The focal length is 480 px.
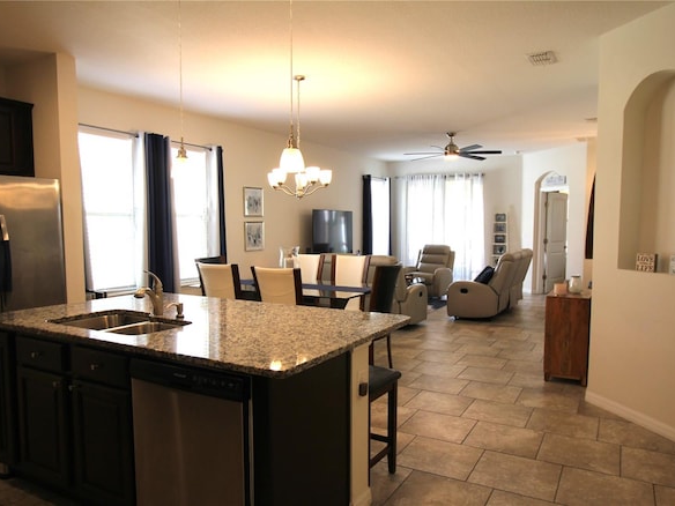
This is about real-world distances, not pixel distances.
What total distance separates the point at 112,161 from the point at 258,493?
4.35m

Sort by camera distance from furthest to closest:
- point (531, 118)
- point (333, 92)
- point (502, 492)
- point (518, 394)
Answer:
point (531, 118) > point (333, 92) > point (518, 394) > point (502, 492)

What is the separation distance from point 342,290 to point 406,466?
2128mm

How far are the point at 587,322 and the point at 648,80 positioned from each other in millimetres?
1935

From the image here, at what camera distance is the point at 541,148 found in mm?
8912

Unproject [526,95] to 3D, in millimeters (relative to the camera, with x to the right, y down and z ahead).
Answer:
(2033, -1696, 5168)

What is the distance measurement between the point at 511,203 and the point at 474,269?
155cm

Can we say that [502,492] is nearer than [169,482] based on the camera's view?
No

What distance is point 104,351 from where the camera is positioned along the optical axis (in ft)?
7.30

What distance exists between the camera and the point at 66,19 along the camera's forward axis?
3.30 metres

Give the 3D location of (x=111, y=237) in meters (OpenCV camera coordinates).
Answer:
(-2.38, -0.16, 5.17)

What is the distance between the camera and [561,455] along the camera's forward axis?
290cm

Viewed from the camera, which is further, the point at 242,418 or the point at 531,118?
the point at 531,118

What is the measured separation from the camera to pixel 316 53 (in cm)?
391

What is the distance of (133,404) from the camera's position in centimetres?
213

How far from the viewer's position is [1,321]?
266cm

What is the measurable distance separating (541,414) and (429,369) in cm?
125

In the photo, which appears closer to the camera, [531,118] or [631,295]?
[631,295]

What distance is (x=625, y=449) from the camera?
297cm

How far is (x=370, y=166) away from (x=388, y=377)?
808 centimetres

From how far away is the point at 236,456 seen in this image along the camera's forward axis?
1829mm

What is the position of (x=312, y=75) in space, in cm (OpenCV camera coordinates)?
(-23, -164, 449)

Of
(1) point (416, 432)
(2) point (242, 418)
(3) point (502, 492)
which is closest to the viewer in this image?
(2) point (242, 418)
